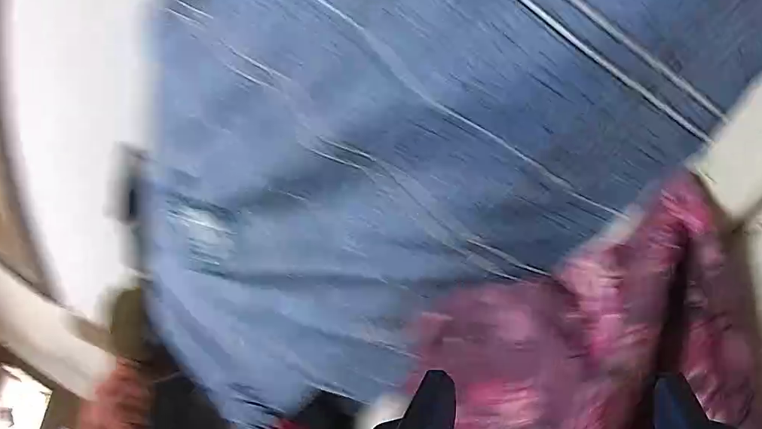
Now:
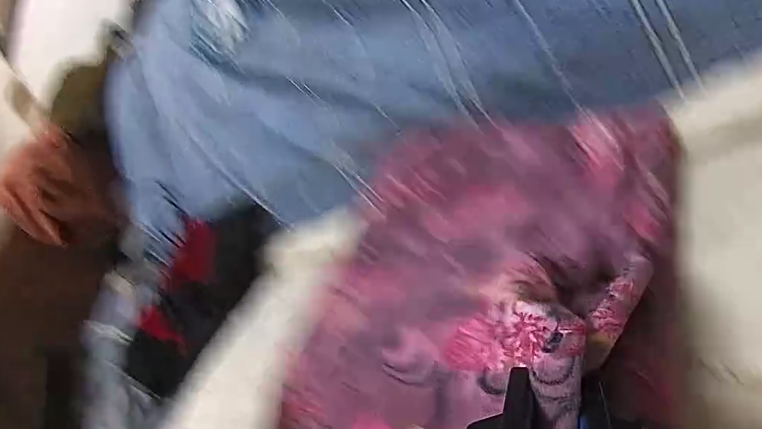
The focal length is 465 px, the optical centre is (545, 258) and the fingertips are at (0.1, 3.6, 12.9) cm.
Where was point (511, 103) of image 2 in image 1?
[515, 229]
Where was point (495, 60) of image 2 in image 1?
[470, 189]
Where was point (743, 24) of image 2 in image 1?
[735, 8]
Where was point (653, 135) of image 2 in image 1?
[692, 208]
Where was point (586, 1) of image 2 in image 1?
[534, 79]
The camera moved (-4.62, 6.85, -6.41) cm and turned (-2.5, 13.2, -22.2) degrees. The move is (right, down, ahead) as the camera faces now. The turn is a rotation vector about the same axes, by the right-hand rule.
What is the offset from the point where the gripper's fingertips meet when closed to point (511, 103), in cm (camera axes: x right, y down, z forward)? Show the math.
In image 1: (515, 229)
Lens distortion: small
Corrected for the turn = (515, 229) rotated by (2.5, -13.2, 22.2) degrees = (424, 177)
Disparity in x = 424 − 511 = -87 px
Pixels from centre = 424 − 545 = -121 px
Depth = (focal length × move right − pixels from centre × move ahead) ÷ disparity = (465 × (-4.62) − (-121) × (-6.41)) ÷ (-87) = (-2148.3 − 775.61) ÷ (-87) = -2923.91 ÷ (-87) = 33.6 cm
Right of the camera ≈ -2.5 cm
Down from the camera ≈ -11.7 cm
From the fingertips = (right, down, depth) − fingertips = (-2.5, -11.7, 33.6) − (0.1, 3.6, 12.9) = (-2.6, -15.3, 20.7) cm
Between the fingers? no
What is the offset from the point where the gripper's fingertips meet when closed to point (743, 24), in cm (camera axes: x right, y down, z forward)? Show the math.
In image 1: (735, 8)
Lens distortion: too large to triangulate
Depth ≈ 25.4 cm
Right of the camera ≈ 12.9 cm
Down from the camera ≈ -15.2 cm
From the fingertips = (right, down, depth) − fingertips = (12.9, -15.2, 25.4) − (0.1, 3.6, 12.9) = (12.8, -18.8, 12.5) cm
Between the fingers? no
